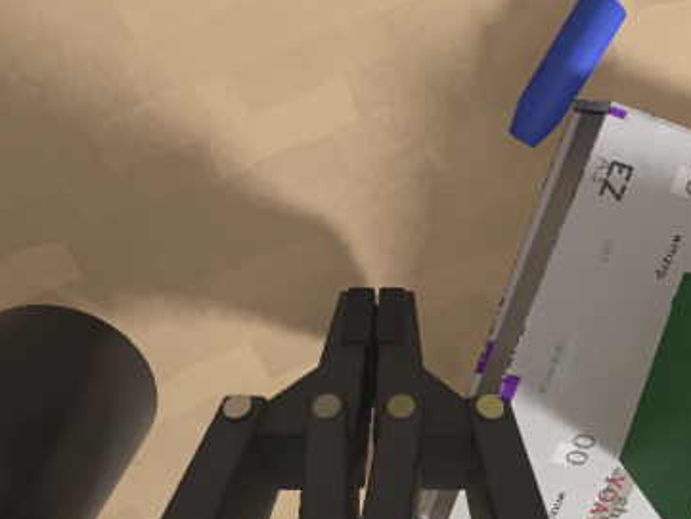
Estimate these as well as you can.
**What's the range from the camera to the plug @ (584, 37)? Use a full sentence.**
The depth of the plug @ (584, 37) is 3.9 inches.

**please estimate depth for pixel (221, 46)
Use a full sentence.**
From the viewpoint of this photo, pixel (221, 46) is 4.4 inches away.

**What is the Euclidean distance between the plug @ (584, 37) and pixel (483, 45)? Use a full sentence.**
A string stretched from the plug @ (584, 37) to pixel (483, 45) would measure 0.8 inches.

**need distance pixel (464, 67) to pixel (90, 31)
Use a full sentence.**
Going straight from pixel (464, 67) to pixel (90, 31) covers 2.9 inches.

